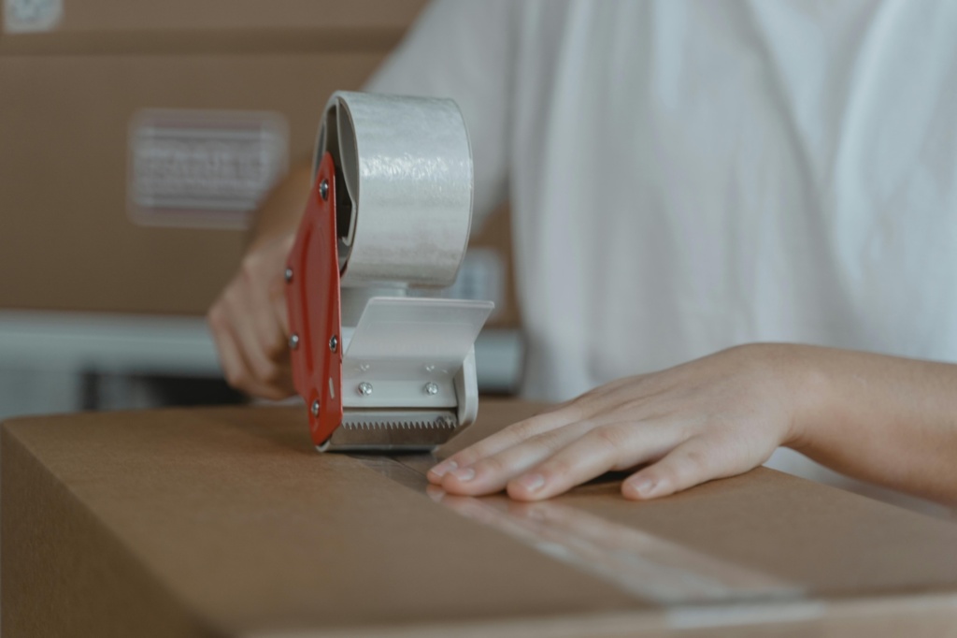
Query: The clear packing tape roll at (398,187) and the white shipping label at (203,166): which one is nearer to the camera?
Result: clear packing tape roll
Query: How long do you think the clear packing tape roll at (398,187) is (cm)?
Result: 7.7
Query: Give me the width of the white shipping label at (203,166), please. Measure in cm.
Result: 11.3
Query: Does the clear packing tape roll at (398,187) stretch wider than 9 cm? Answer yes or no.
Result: No.
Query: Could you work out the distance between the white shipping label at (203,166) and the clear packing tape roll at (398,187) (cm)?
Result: 51.5
